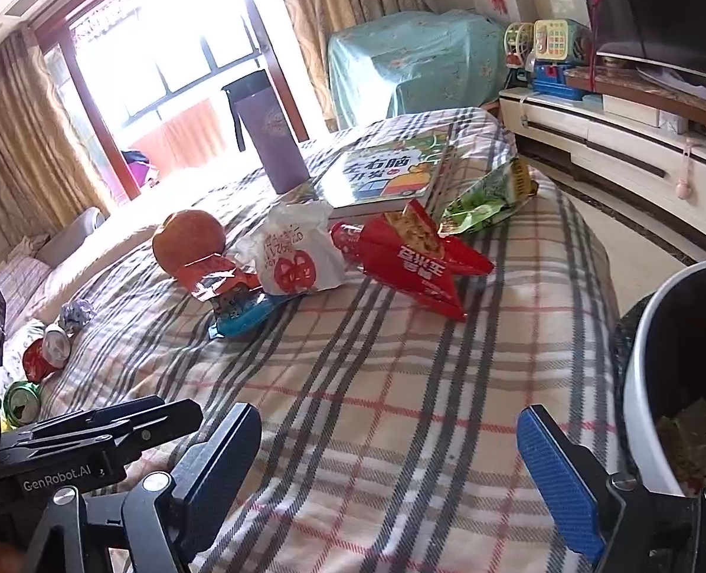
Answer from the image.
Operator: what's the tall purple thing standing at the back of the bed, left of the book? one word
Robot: Bottle
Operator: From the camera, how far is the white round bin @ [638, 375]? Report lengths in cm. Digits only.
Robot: 12.1
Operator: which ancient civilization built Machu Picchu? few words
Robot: The Inca
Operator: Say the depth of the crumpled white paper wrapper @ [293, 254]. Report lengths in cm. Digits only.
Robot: 27.9
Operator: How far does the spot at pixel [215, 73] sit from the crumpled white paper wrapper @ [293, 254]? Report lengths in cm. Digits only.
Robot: 402.7
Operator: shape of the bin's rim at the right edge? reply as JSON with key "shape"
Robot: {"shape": "round"}
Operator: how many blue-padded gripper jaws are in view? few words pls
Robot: Two blue-padded jaws
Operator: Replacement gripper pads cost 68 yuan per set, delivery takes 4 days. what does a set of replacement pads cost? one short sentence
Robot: A set of replacement pads costs 68 yuan.
